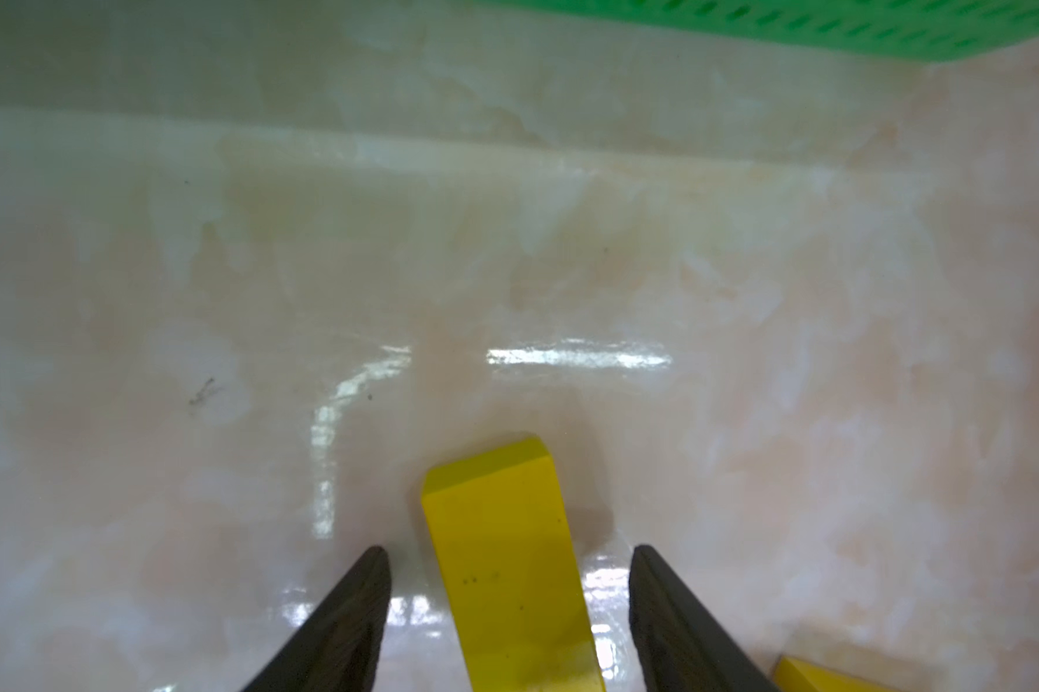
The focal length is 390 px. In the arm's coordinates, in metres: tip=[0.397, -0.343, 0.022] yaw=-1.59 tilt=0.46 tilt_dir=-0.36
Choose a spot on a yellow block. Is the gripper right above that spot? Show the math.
Yellow block: at (493, 485)
Spot straight below the gripper: (513, 564)
Error right in the picture ≈ -0.005 m
Error up in the picture ≈ 0.022 m
Picture right, in the arm's axes = (cos(yaw), sin(yaw)) = (cos(-1.59), sin(-1.59)) = (-0.019, -1.000)
Picture up, in the arm's axes = (-sin(yaw), cos(yaw)) = (1.000, -0.019)
Move = error right · picture right + error up · picture up = -0.005 · (-0.019, -1.000) + 0.022 · (1.000, -0.019) = (0.022, 0.005) m
New position = tip + move = (0.397, -0.343) + (0.022, 0.005) = (0.419, -0.338) m
Length of the move = √(0.022² + 0.005²) = 0.023 m
Lined up (within 0.02 m)? 0.023 ≥ 0.02, so no
